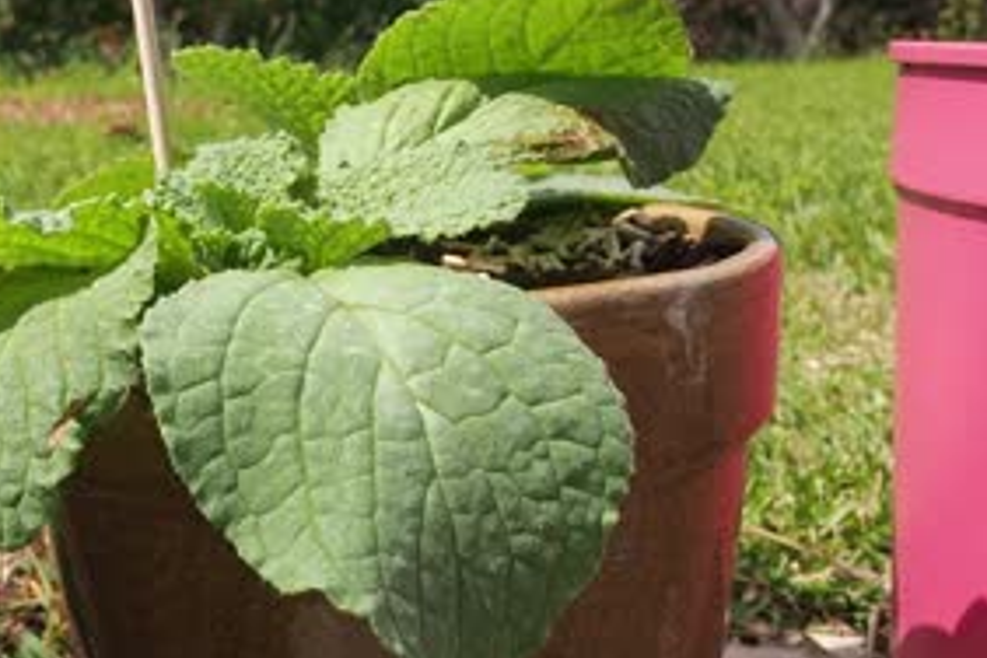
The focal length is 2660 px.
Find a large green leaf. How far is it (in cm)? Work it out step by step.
Location: (397, 453)
Edge pixels: (155, 306), (593, 575)
Span in pixels = sqrt((593 - 155)^2 + (575 - 306)^2) = 514 px
Physical span: about 19.0 cm
Distance = focal length * physical span / span in pixels = 2660 * 19.0 / 514 = 98.3 cm
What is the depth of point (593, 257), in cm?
118.3
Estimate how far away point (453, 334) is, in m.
1.01
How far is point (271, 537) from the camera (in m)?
0.97
